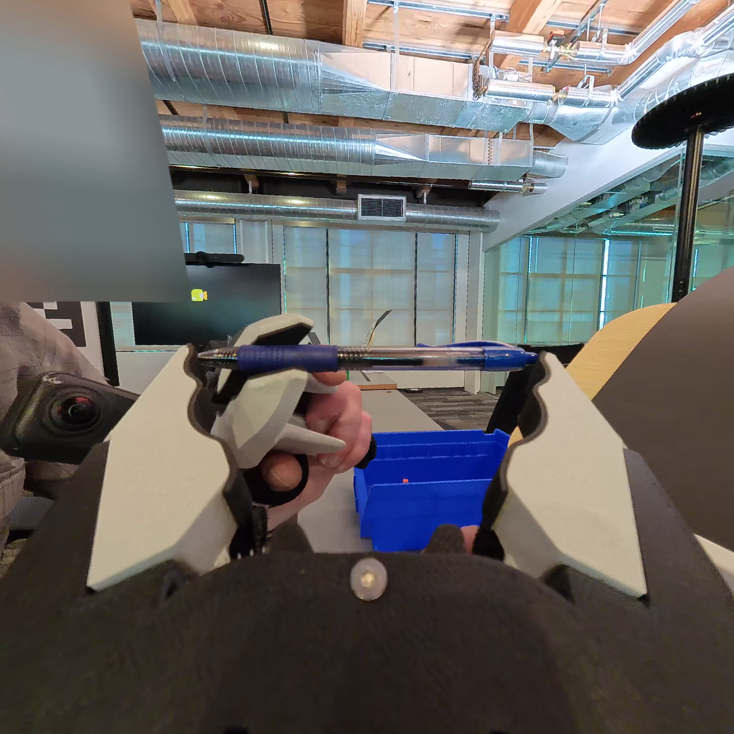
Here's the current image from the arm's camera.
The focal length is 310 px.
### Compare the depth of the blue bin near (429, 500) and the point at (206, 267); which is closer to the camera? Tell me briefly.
I'd say the blue bin near (429, 500).

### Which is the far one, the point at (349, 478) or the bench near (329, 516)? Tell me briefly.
The point at (349, 478) is further.

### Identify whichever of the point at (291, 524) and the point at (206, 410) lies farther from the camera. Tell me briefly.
It's the point at (206, 410).

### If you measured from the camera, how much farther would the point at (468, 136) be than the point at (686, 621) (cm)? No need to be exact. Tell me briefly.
Close to 323 cm.

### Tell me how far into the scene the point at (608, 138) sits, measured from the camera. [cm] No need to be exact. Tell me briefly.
Roughly 280 cm.

